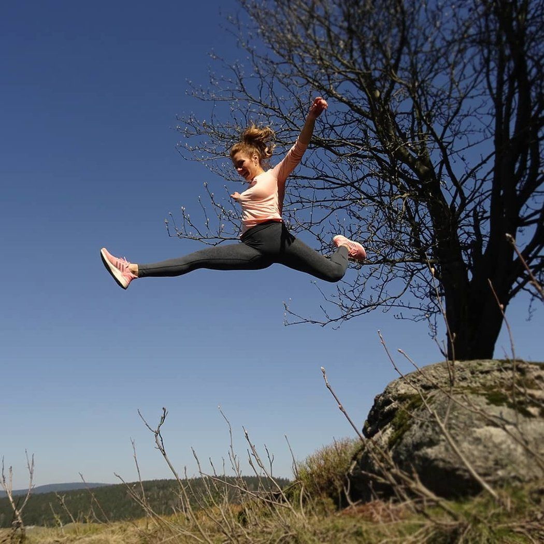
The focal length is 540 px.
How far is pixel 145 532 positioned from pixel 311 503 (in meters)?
2.52

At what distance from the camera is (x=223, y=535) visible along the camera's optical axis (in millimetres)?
4191

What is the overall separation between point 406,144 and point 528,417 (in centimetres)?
351

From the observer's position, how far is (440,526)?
2863 mm

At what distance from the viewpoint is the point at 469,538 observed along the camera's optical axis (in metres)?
3.01

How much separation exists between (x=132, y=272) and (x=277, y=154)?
3362mm

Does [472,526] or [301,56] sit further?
[301,56]

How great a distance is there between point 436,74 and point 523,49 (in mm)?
786

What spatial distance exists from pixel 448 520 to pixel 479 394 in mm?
953

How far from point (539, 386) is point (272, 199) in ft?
8.18

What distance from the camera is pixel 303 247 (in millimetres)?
4719

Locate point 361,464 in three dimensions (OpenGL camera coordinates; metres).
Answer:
(0.64, -1.39, -3.89)

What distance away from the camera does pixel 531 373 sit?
145 inches

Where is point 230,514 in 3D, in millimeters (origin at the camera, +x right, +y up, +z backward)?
(-290, -1707, -3793)

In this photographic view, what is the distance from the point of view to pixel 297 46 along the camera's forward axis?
5223 millimetres

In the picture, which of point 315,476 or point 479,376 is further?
point 315,476

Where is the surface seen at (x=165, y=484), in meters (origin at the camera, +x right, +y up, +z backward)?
(-9.72, -19.28, -49.00)

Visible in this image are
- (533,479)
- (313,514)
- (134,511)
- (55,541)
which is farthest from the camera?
(134,511)

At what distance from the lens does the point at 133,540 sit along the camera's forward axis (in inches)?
238

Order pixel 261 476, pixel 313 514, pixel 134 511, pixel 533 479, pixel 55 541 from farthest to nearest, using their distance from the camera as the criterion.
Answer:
pixel 134 511, pixel 55 541, pixel 261 476, pixel 313 514, pixel 533 479

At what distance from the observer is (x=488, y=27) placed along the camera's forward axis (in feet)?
15.3

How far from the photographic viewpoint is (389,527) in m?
3.09

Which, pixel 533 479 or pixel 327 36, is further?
pixel 327 36
